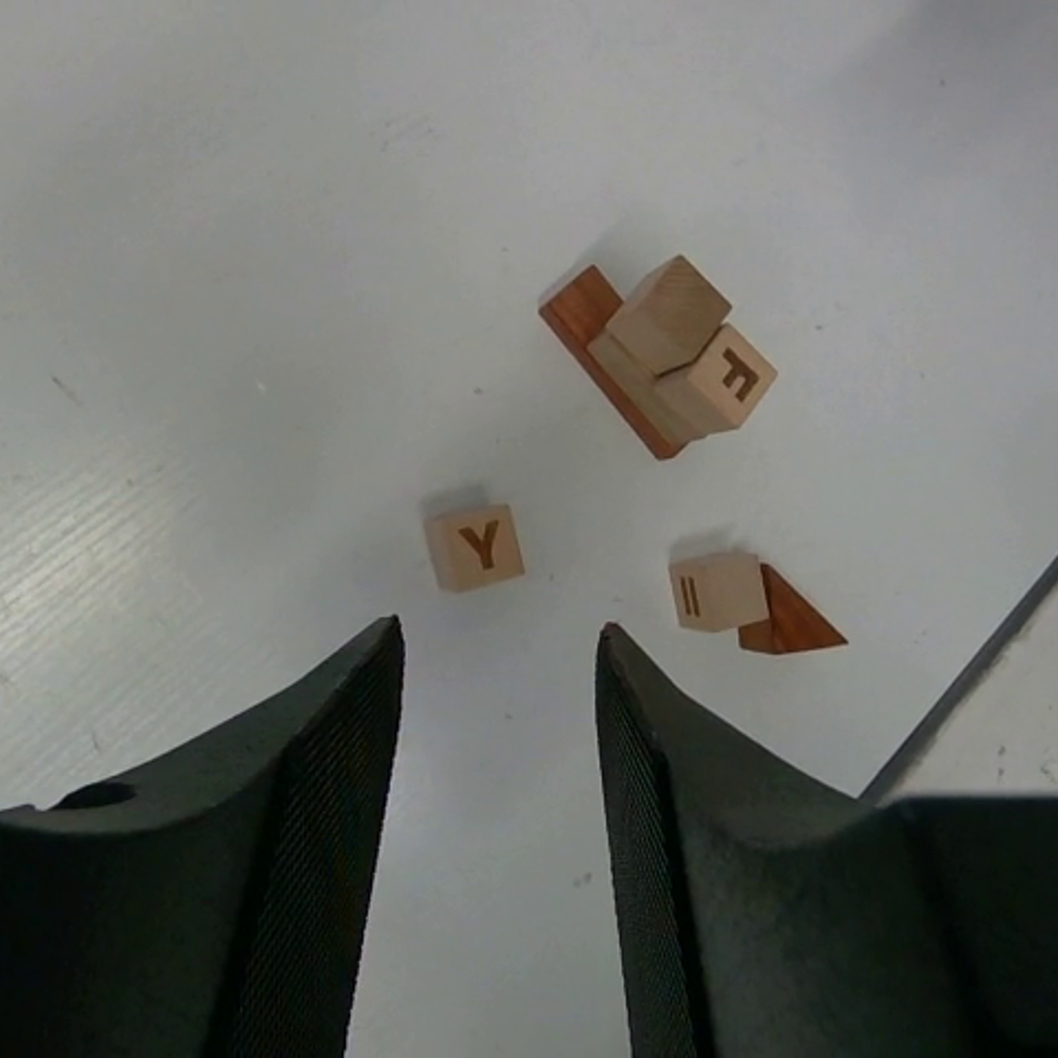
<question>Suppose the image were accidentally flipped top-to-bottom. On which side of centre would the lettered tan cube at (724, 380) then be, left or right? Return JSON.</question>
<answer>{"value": "right"}</answer>
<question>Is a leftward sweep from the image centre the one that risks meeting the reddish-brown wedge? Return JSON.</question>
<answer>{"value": "no"}</answer>
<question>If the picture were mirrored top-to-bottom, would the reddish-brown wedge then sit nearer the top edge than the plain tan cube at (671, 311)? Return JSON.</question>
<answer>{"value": "yes"}</answer>
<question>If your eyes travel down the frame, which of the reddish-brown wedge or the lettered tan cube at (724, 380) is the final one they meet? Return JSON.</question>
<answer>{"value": "the reddish-brown wedge"}</answer>
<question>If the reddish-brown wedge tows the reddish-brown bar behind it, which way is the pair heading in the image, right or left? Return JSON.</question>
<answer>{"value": "right"}</answer>
